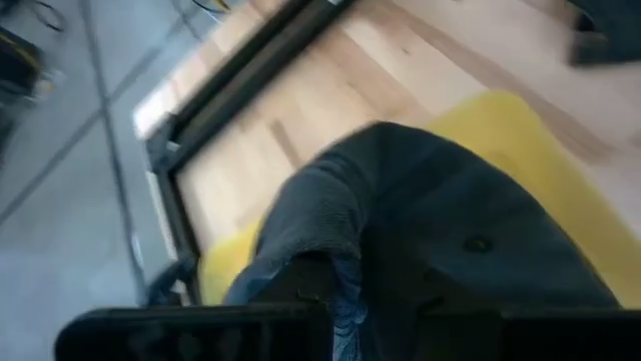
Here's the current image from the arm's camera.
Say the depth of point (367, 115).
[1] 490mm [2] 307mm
[2]
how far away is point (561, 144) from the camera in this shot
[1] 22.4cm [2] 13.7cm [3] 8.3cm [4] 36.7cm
[1]
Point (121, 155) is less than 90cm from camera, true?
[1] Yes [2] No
[2]
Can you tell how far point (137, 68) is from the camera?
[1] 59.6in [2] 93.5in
[2]
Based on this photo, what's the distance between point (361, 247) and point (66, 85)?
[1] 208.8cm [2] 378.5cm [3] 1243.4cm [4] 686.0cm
[2]
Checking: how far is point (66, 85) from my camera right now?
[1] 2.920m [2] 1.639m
[1]
